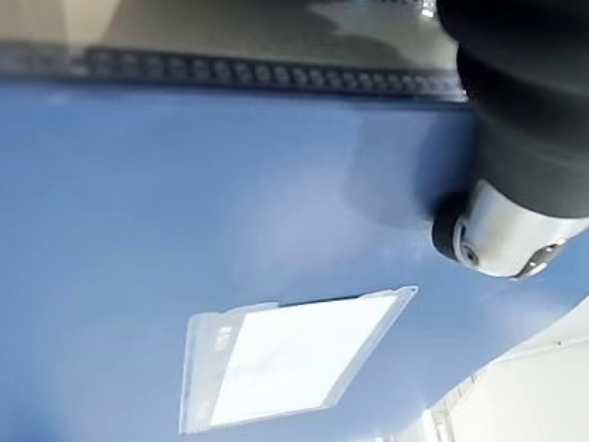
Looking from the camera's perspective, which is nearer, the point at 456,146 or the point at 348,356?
the point at 456,146

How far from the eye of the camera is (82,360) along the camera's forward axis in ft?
0.422

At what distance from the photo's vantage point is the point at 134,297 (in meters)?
0.112

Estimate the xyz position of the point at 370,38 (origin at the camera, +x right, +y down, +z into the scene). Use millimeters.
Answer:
(16, -38, 91)

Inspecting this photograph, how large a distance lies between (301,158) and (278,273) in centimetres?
3.8

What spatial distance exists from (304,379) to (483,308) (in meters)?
0.070

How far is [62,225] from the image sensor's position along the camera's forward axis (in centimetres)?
9.1

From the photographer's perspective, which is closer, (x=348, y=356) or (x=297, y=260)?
(x=297, y=260)

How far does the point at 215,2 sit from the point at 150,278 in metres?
0.062

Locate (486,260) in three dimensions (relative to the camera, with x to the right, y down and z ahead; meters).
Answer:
(0.044, 0.009, 0.097)

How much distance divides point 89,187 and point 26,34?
0.085 ft

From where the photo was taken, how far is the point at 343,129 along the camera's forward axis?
0.083 m

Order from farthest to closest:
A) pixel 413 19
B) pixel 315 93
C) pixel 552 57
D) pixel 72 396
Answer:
pixel 72 396 > pixel 413 19 > pixel 315 93 > pixel 552 57

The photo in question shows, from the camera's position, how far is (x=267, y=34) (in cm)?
8.5

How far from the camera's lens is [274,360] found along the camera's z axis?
15.0 cm

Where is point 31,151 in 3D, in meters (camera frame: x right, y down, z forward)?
(-0.042, -0.011, 0.079)

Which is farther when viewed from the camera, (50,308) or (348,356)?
(348,356)

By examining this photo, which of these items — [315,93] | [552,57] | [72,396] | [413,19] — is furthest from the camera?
[72,396]

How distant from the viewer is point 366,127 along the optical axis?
3.31 inches

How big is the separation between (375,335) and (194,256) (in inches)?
2.92

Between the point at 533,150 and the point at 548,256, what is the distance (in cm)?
2.9

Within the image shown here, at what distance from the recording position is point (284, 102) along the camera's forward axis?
0.253ft

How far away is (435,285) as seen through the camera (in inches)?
5.19
